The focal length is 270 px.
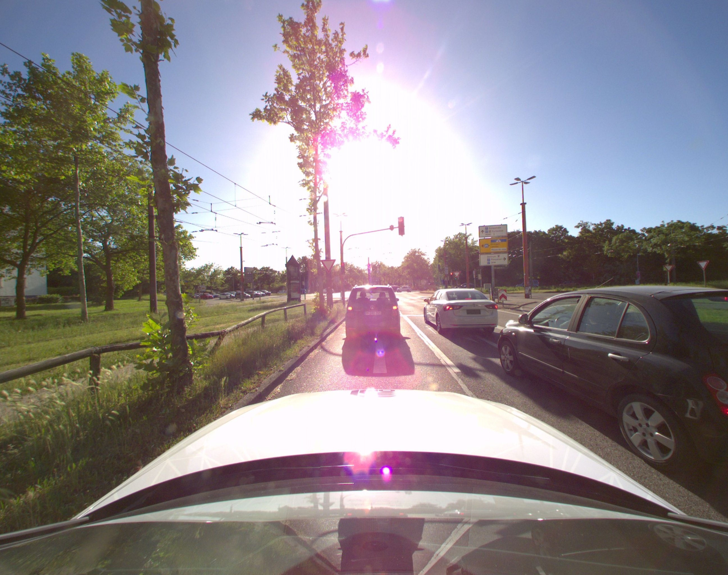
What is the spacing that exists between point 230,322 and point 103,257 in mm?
27308

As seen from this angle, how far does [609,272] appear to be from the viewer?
58.3m

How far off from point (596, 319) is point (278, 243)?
21.5m

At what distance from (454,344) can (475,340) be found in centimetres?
71

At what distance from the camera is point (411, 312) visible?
16.2 metres

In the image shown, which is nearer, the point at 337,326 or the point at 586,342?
the point at 586,342

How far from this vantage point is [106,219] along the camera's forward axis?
2689 centimetres

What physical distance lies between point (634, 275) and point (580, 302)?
240 ft

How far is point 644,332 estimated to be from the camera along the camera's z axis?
2.48 metres

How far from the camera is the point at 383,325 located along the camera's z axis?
8.00 metres

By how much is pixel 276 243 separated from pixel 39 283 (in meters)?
43.8

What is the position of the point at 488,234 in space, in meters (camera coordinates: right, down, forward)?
(9.66, -4.14, 22.14)

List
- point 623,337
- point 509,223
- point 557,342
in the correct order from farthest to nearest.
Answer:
point 509,223, point 557,342, point 623,337

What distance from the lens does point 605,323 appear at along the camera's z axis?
3313mm

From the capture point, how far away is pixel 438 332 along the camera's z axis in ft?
29.6

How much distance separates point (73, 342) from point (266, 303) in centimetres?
2079

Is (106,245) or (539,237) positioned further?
(539,237)

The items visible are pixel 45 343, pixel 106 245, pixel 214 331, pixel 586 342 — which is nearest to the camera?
pixel 586 342

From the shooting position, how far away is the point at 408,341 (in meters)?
7.52

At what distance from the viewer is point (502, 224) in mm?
21923

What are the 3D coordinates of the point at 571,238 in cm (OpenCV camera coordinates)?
(4785, -1113, 6438)

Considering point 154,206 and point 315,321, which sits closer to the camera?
point 154,206

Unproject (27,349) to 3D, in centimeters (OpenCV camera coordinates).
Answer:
(-852, 158, 679)
